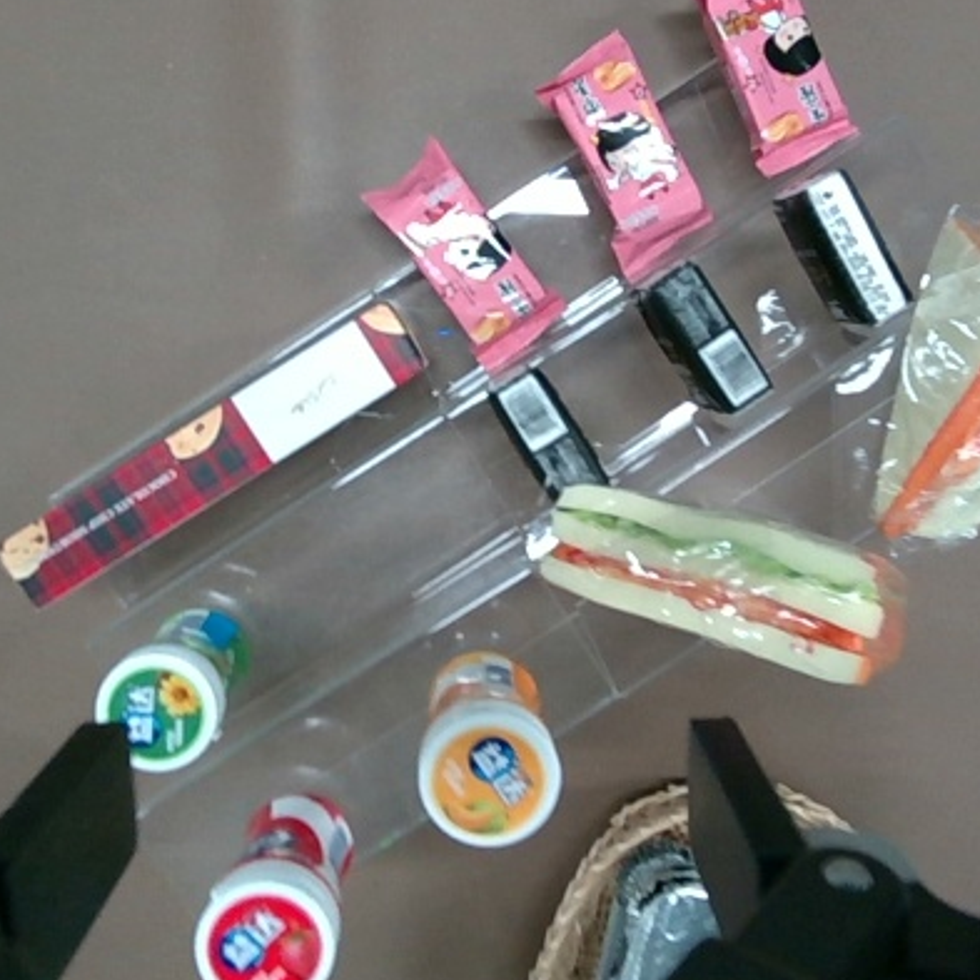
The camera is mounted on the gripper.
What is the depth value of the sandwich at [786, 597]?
374 mm
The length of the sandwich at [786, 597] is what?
157 mm
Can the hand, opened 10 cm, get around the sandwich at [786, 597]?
yes
